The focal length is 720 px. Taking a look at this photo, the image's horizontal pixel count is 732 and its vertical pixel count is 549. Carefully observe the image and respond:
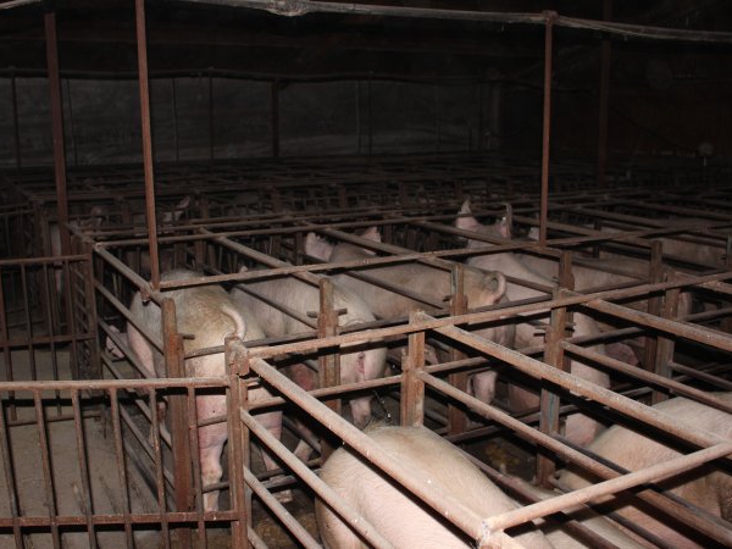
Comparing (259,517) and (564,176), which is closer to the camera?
(259,517)

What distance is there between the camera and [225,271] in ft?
25.5

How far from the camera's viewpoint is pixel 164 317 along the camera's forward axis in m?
3.43

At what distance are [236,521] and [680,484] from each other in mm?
1801

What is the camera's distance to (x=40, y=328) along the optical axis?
25.1ft

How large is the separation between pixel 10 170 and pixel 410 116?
7209mm

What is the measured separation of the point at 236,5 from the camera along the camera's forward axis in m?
3.28

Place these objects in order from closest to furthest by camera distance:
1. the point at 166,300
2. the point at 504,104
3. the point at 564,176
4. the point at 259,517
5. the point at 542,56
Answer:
the point at 166,300 < the point at 259,517 < the point at 564,176 < the point at 542,56 < the point at 504,104

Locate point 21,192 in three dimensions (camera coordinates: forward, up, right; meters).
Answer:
(7.64, 0.87, -3.65)

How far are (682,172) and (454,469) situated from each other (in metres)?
9.29

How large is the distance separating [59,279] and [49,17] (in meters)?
3.10

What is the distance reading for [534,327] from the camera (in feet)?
16.6

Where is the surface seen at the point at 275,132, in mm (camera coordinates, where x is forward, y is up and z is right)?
(11657, 2297, -1469)

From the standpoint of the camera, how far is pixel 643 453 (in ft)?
10.3

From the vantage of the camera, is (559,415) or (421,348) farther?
(559,415)

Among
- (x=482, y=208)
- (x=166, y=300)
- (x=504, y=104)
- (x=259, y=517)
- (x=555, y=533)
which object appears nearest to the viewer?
(x=555, y=533)

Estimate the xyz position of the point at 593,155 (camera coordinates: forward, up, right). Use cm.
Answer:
(1339, 221, 423)

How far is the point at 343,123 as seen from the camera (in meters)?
13.6

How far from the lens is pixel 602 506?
9.21 feet

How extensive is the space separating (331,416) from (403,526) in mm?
613

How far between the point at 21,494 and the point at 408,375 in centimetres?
275

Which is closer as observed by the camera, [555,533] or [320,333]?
[555,533]

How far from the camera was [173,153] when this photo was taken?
40.5 ft
